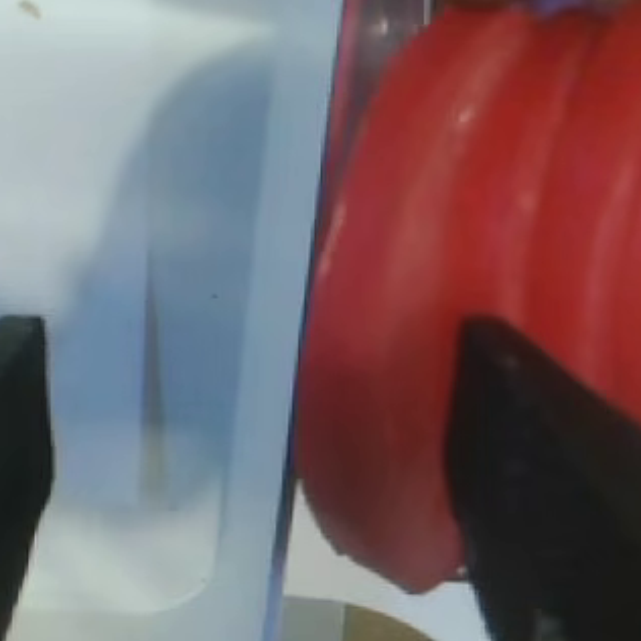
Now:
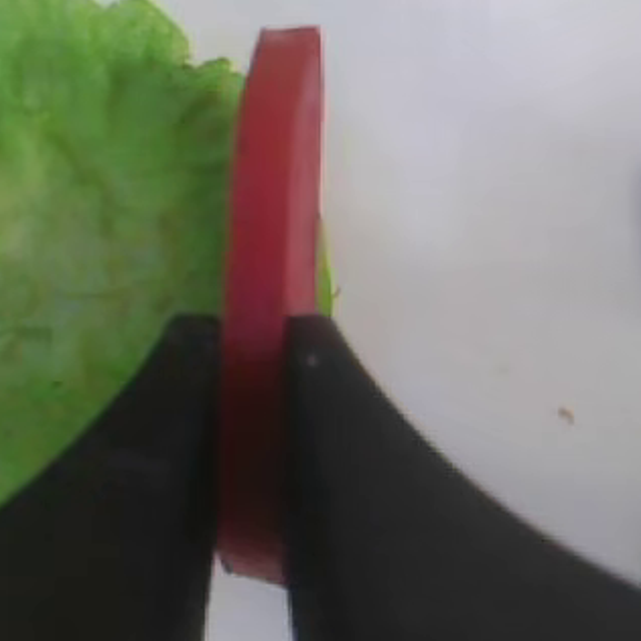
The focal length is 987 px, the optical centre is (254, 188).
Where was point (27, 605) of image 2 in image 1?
on the gripper
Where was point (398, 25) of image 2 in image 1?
out of view
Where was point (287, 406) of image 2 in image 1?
on the gripper
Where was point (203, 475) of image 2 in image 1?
on the gripper
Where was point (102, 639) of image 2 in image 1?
on the gripper
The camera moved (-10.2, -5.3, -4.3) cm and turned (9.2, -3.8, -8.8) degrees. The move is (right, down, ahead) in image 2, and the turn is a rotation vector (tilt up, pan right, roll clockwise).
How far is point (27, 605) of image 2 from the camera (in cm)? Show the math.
Match in image 1: it moves with the camera, so can't triangulate
Estimated depth ≈ 5.9 cm
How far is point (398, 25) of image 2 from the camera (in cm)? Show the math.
Match in image 1: out of view, so can't triangulate
Estimated depth ≈ 21.9 cm
